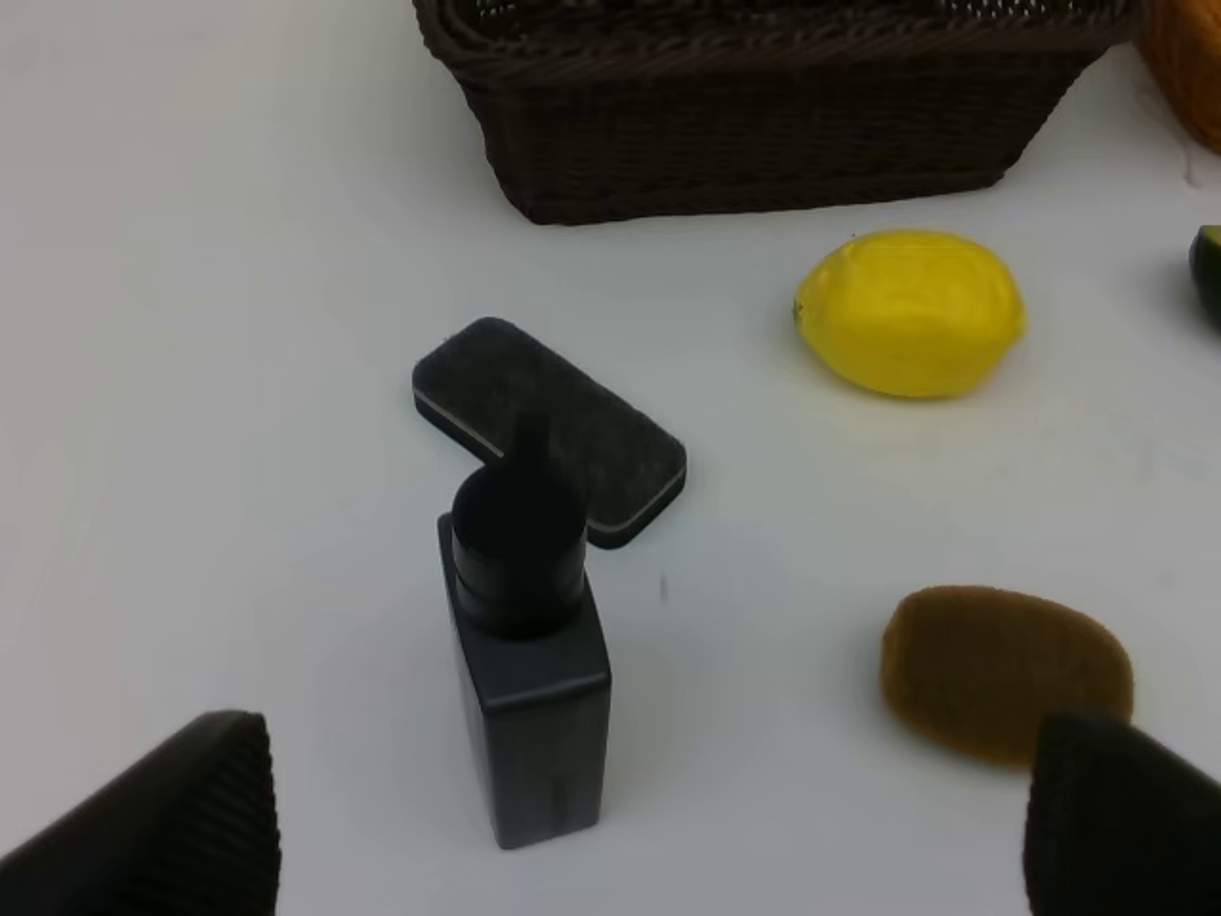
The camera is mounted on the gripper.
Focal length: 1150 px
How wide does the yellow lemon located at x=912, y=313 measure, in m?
That'd be about 0.089 metres.
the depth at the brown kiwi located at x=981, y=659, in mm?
About 379 millimetres from the camera.
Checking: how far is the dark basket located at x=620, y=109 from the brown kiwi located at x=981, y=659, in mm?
It comes to 261 millimetres.
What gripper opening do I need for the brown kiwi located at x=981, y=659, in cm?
It measures about 5.6 centimetres.
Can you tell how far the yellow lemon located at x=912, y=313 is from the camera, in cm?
Estimated at 44.5 centimetres.
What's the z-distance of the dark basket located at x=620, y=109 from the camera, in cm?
It's 47.9 centimetres away.
